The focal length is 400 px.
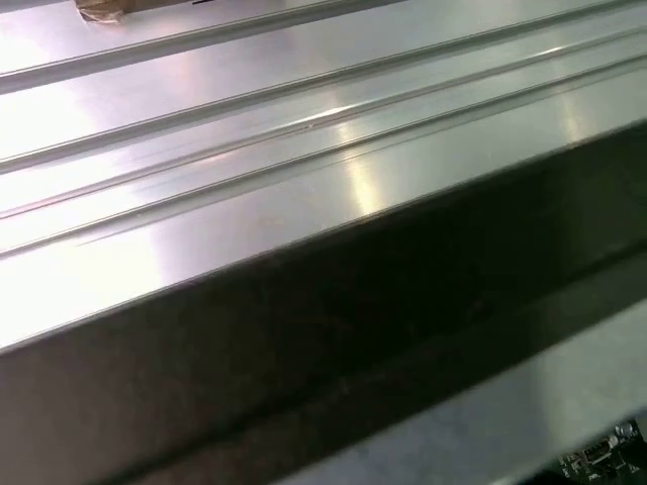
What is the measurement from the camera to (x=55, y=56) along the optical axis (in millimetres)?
187

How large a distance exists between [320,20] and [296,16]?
0.043ft

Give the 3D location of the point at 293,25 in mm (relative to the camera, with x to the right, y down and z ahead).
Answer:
(-15, -119, 212)

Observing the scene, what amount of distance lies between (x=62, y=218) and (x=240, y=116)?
0.094 m

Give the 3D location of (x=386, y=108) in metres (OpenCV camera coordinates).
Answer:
(0.034, -0.074, 0.212)

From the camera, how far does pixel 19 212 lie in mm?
174

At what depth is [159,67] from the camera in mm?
196

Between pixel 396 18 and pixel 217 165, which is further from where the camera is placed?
pixel 396 18

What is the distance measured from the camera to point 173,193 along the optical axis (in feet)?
0.613

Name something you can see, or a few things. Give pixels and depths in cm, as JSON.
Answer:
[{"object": "ribbed metal table", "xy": [253, 122], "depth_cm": 20.0}]

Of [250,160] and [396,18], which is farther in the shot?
[396,18]

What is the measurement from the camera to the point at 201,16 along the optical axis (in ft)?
0.670

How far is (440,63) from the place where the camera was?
222 millimetres

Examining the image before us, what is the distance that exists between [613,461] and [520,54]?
0.220 metres

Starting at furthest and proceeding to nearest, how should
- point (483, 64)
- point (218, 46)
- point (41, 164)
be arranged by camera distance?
point (483, 64)
point (218, 46)
point (41, 164)

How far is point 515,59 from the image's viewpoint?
0.230 metres

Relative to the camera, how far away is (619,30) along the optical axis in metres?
0.244

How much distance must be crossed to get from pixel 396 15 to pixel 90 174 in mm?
181
